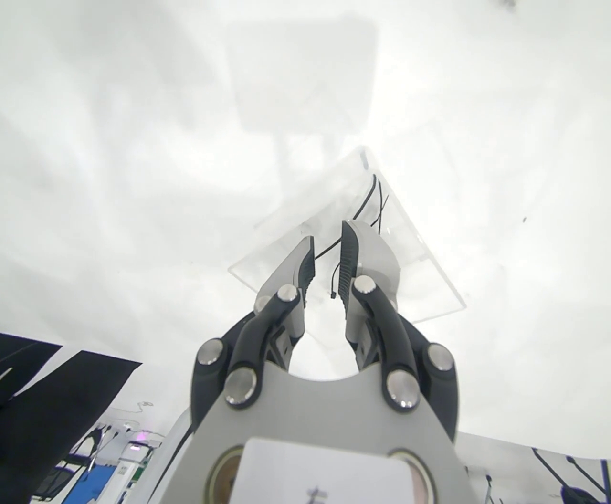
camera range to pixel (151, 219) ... 15.5 cm
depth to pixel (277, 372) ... 6.3 cm
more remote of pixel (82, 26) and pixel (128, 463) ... pixel (128, 463)
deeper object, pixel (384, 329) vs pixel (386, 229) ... pixel (386, 229)
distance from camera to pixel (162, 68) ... 10.4 cm
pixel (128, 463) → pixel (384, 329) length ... 446.4 cm
